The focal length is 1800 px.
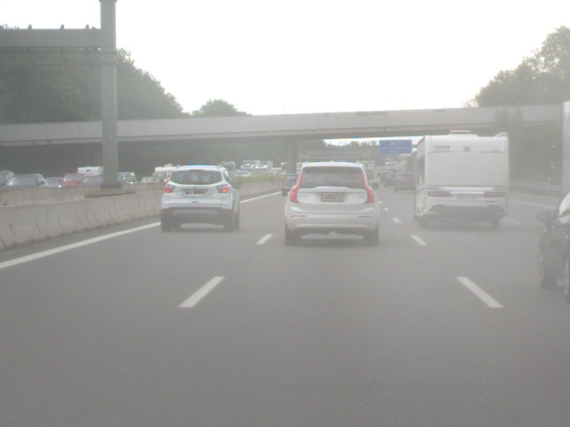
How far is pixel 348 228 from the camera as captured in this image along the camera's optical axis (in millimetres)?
35077

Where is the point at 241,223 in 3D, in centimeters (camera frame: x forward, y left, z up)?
(4377, 107, -24)

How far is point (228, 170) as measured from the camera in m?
43.8

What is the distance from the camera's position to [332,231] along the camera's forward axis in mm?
35160

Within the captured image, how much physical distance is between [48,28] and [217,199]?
91.3ft

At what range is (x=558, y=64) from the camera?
4235cm

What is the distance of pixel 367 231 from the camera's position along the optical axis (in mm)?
35277

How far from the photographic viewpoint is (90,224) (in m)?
43.9

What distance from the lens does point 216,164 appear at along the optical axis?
144 feet

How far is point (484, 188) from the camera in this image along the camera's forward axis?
46.7 meters

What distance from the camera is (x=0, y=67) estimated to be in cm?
7121

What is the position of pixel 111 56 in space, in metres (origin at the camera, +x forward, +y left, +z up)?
(70.33, 6.75, 6.06)

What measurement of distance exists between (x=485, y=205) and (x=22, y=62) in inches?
1135

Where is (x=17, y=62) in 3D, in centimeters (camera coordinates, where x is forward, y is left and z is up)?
(7045, 1040, 586)

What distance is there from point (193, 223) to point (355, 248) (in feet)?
30.1
